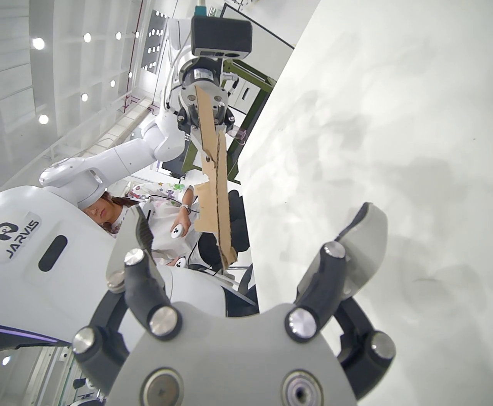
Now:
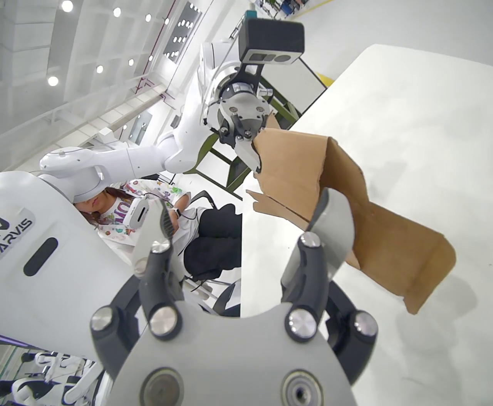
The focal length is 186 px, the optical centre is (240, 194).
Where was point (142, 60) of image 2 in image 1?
[123, 79]
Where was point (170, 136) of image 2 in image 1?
[152, 126]
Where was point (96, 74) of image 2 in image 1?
[82, 103]
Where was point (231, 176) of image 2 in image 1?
[229, 165]
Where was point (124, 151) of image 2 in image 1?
[112, 150]
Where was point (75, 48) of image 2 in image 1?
[57, 82]
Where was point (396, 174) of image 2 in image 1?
[368, 93]
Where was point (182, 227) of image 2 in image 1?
[192, 221]
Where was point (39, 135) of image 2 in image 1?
hidden
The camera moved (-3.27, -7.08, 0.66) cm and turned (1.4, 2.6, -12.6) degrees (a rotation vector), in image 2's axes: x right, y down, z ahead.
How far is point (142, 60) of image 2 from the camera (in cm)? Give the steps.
Match in image 1: (123, 79)
Lens distortion: too large to triangulate
Depth by eye ~ 589.8 cm
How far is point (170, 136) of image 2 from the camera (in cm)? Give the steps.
Match in image 1: (152, 126)
Lens distortion: small
Corrected for the turn = (152, 126) rotated by (-1.4, -2.6, 12.6) degrees = (159, 111)
Parallax in y = 111 - 136 = -25 px
Pixels from centre = 111 - 194 = -83 px
Depth = (focal length * move down - pixels from centre * move ahead) / parallax = (186 * (-7.08) - (-83) * 0.66) / (-25) = (-1316.88 - (-54.78)) / (-25) = -1262.1 / (-25) = 50.5 cm
